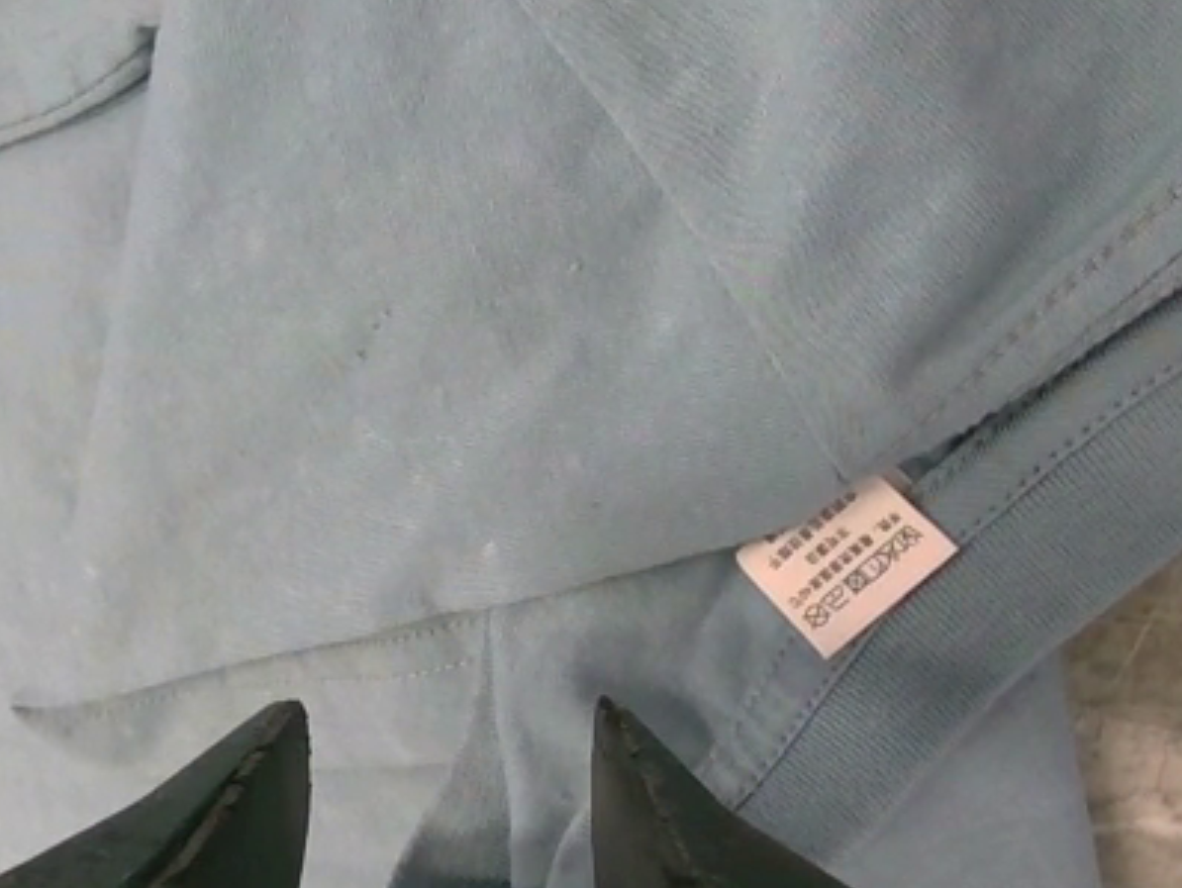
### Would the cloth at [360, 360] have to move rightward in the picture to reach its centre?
yes

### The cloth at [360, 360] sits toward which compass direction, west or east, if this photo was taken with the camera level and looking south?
east

